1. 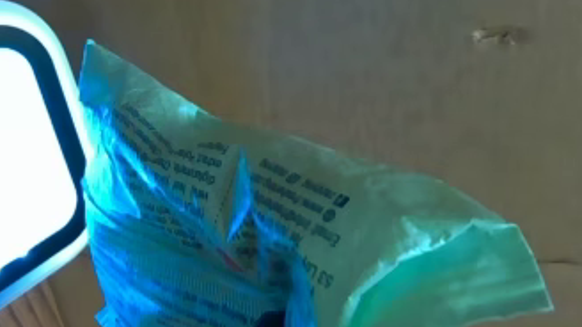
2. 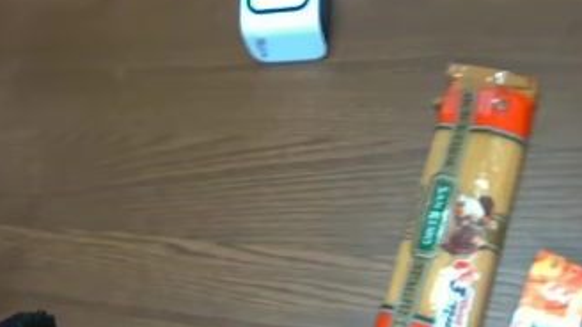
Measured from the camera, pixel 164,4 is 767 mm away.
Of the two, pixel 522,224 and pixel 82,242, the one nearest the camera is pixel 522,224.
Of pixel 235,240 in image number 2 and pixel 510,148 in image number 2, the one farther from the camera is pixel 235,240 in image number 2.
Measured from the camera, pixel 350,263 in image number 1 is 81 mm away.
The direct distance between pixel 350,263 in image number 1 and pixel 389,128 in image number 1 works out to 168 mm.
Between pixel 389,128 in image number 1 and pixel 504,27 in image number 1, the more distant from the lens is pixel 389,128 in image number 1.
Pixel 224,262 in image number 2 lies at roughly 588 mm from the camera.
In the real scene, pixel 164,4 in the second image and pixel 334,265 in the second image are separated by 430 mm, point to point.
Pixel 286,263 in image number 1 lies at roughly 90 mm from the camera.
